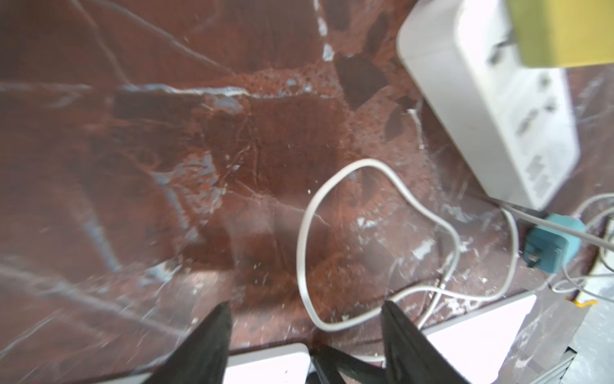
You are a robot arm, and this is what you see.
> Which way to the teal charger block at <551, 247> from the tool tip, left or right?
Right, as far as I can tell.
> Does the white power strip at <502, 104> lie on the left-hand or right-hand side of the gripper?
From what I can see, right.
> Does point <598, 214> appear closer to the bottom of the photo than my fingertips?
No.
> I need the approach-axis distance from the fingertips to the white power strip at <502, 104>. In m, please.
Still 0.050 m.
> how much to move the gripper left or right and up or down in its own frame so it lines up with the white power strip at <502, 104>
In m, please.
In the tool frame, pointing the fingers straight at the white power strip at <502, 104> calls for a shift of 0.097 m to the right and 0.076 m up.
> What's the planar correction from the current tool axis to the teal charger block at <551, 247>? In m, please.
Go 0.244 m to the right and 0.055 m down.
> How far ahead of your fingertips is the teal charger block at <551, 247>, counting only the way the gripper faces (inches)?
Around 4.1 in to go.
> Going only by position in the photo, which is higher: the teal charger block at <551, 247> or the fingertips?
The teal charger block at <551, 247> is higher in the photo.
